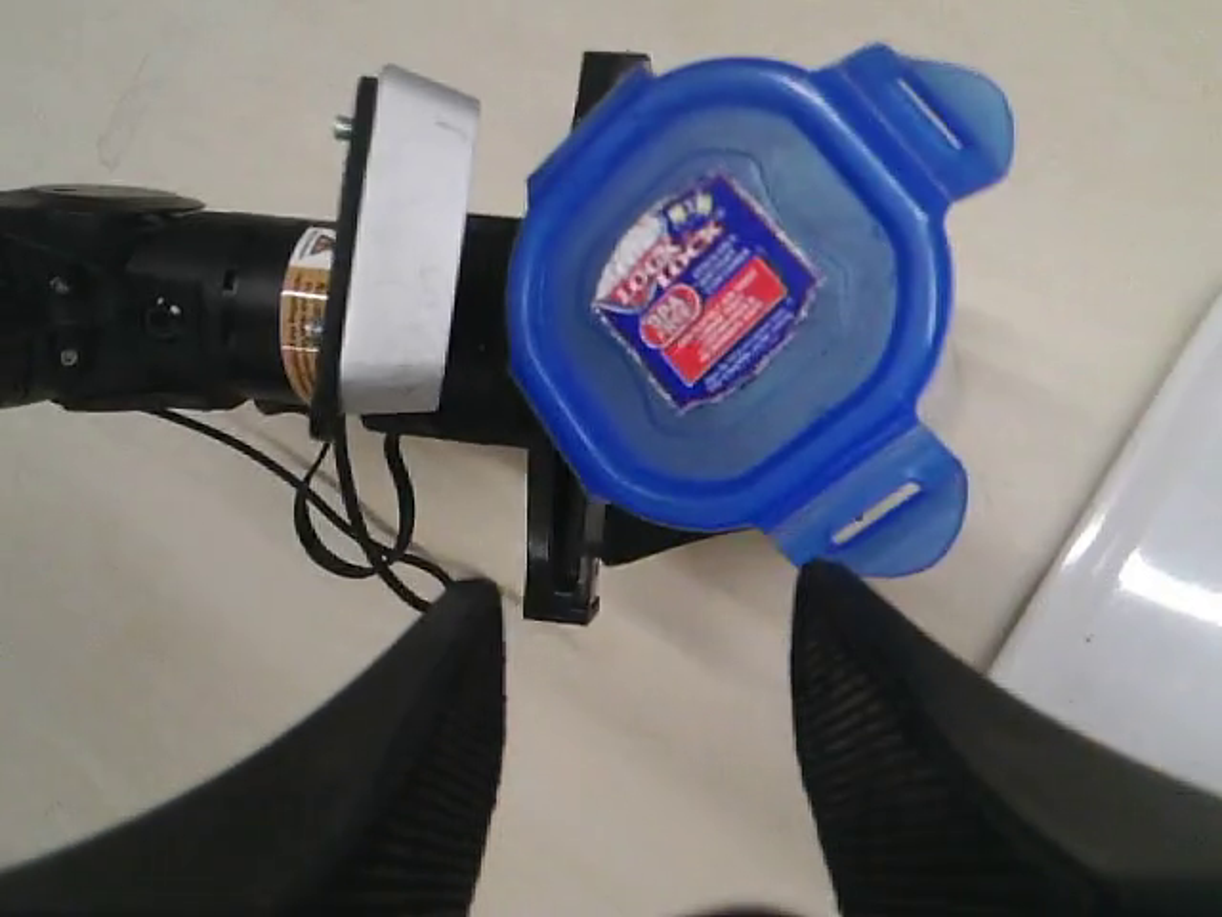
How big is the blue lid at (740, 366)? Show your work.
Real size ~ 9.2 cm
Edge pixels: (719, 530), (780, 64)
Size in the image = sqrt((780 - 719)**2 + (530 - 64)**2) = 470 px
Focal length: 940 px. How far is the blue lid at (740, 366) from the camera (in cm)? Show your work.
Depth = focal length * real size / size in the image = 940 * 9.2 / 470 = 18.4 cm
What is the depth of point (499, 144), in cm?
41.0
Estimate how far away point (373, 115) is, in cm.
20.2
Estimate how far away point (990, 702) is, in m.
0.082
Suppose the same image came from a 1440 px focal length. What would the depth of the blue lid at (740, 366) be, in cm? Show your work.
Depth = focal length * real size / size in the image = 1440 * 9.2 / 470 = 28.2 cm
